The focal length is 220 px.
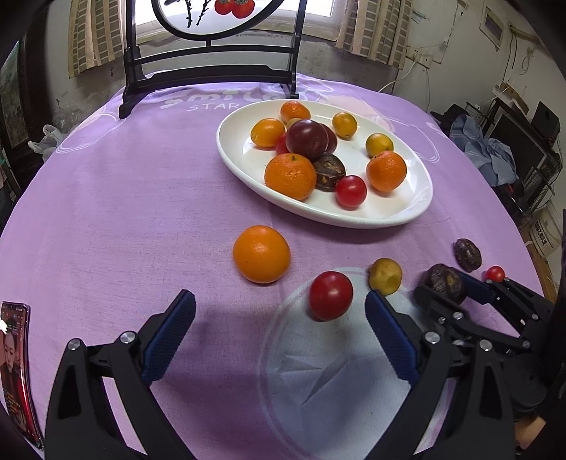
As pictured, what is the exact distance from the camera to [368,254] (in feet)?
0.576

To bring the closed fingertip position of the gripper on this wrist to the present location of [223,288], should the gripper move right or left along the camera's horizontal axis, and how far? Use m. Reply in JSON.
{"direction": "left", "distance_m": 0.039}

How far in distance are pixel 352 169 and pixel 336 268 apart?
0.135 metres

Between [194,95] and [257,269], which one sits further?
[194,95]

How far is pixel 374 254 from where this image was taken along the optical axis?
0.579 feet

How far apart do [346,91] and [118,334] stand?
580mm

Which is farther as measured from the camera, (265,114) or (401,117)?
(401,117)

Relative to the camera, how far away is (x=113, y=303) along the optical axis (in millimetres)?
121

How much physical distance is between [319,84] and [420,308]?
51.7cm

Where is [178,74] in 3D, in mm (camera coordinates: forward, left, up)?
(323, 208, 325)

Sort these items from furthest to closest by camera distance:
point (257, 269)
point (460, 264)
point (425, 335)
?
point (460, 264) > point (257, 269) > point (425, 335)

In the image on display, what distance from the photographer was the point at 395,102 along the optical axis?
1.473 ft

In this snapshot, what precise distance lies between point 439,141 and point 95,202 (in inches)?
24.02

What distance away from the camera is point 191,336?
122 mm

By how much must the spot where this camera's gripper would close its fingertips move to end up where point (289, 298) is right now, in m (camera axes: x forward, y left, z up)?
(0.017, -0.007, -0.011)

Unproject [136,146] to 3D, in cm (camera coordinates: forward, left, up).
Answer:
(23.0, 19.4, 11.7)

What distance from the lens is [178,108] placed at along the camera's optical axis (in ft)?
0.973

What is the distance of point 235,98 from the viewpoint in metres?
0.332

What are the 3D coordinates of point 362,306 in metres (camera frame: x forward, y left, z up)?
(0.148, -0.062, -0.055)

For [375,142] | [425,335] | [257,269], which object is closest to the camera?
[425,335]

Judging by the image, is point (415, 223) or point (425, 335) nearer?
point (425, 335)

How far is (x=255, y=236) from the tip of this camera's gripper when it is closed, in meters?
0.036

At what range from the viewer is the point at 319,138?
17.8 centimetres

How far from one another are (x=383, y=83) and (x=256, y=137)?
1090 mm

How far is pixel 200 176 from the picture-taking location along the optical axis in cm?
20.9

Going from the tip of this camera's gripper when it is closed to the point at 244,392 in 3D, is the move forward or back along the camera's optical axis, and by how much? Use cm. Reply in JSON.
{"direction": "back", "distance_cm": 2.5}

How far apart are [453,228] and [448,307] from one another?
0.154 m
